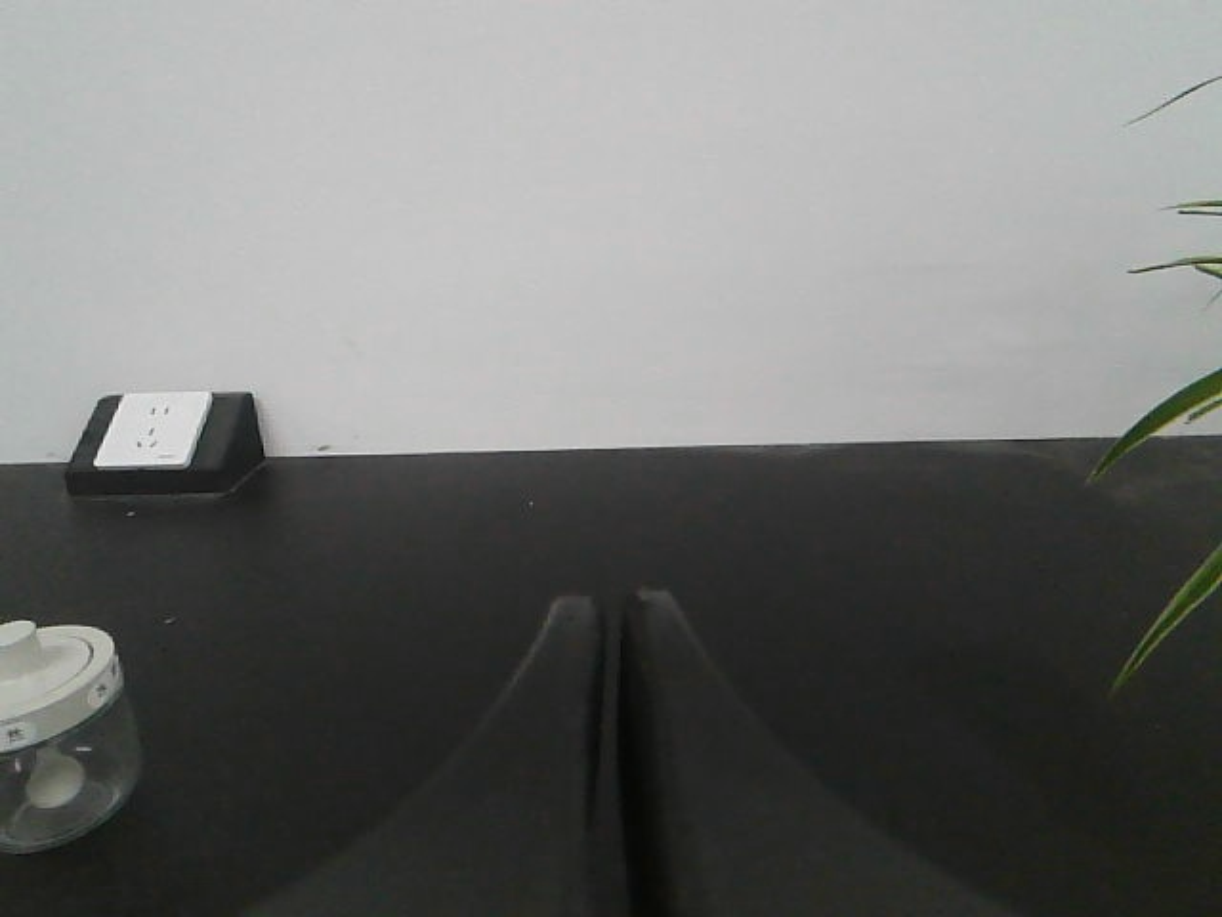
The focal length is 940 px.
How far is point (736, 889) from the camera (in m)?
0.06
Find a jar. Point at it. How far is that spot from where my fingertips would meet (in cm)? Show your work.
Where the fingertips would meet: at (612, 660), depth ≈ 12.0 cm
Jar: at (58, 736), depth ≈ 41.9 cm
Ahead = object depth - fingertip depth = 41.9 - 12.0 = 29.9 cm
Right of the fingertips ≈ -24.6 cm
Down from the fingertips ≈ 10.8 cm
Straight-line distance = √(ahead² + right² + down²) = √(29.9² + (-24.6)² + 10.8²) = 40.2 cm
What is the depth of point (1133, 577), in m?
0.64
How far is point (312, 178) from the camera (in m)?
0.83
